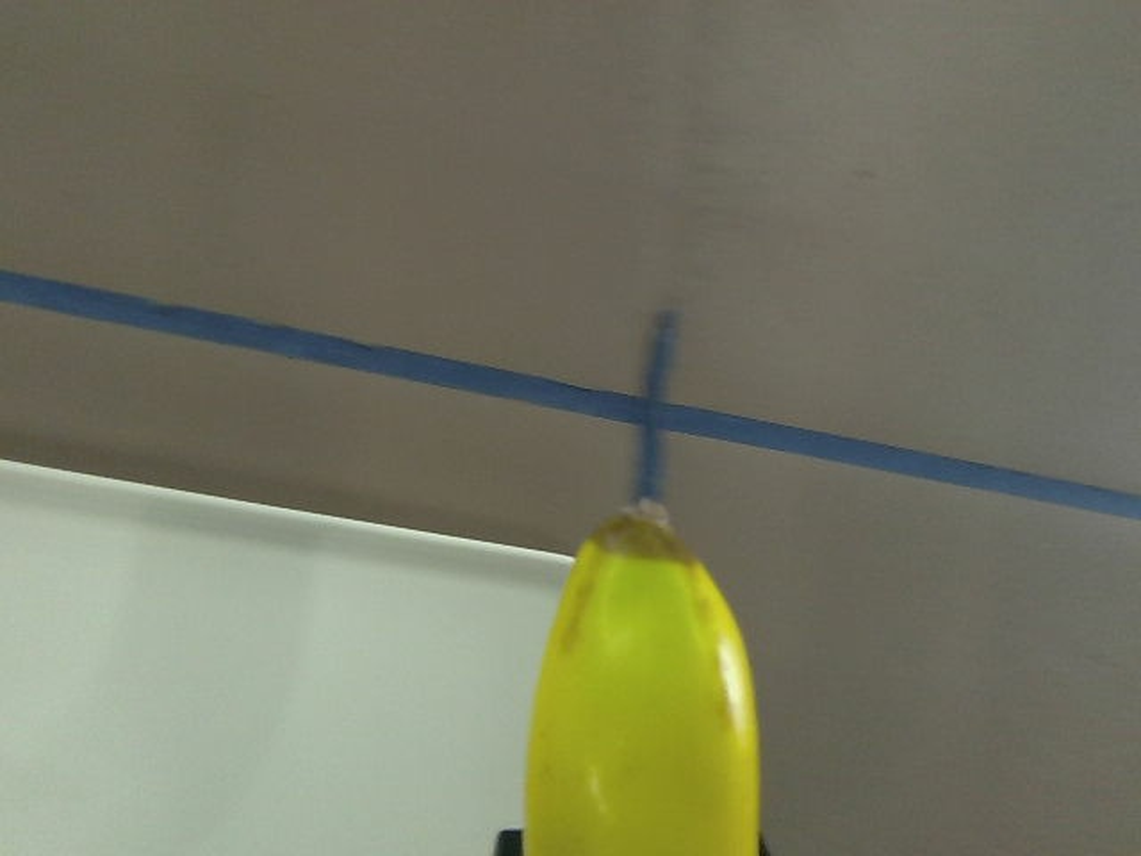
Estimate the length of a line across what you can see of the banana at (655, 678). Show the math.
True size ≈ 3.6 cm
Edge pixels: (539, 678), (751, 678)
Size in the image = 751 − 539 = 212 px
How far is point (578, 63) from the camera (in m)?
0.315
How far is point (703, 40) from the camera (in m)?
0.329
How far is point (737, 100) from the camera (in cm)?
33.1
